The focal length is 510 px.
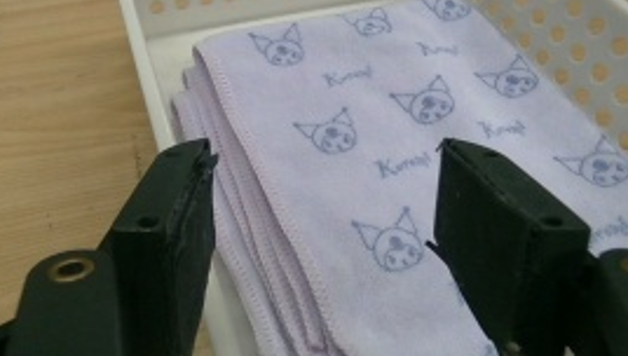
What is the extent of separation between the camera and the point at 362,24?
0.273 m

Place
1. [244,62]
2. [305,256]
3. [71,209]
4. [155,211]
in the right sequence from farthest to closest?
[244,62], [71,209], [305,256], [155,211]

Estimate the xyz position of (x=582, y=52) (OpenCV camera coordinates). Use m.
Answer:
(0.127, -0.060, 0.249)

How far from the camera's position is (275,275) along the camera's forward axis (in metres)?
0.196

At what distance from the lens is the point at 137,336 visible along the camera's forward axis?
7.6 cm

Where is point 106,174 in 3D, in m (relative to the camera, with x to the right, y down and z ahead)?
(-0.102, -0.002, 0.243)

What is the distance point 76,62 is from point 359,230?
0.653ft

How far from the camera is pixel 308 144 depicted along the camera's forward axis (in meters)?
0.228

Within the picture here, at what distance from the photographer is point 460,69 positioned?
262mm

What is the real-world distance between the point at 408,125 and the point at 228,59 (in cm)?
9.4

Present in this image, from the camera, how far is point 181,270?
0.077 m

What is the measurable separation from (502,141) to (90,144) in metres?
0.201

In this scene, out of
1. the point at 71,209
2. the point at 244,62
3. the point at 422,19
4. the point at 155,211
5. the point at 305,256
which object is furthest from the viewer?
the point at 422,19

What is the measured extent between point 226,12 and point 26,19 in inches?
5.02

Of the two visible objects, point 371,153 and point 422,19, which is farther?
point 422,19

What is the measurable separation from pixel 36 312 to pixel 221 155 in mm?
176

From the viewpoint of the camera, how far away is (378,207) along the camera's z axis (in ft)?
0.697

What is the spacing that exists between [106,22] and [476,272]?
296 mm

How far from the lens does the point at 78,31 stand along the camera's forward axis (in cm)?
30.2

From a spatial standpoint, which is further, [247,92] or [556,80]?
[556,80]

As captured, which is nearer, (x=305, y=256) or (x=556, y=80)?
(x=305, y=256)

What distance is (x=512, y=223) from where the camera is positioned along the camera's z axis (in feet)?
0.260

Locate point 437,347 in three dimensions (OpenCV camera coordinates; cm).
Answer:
(4.2, 5.9, 18.3)
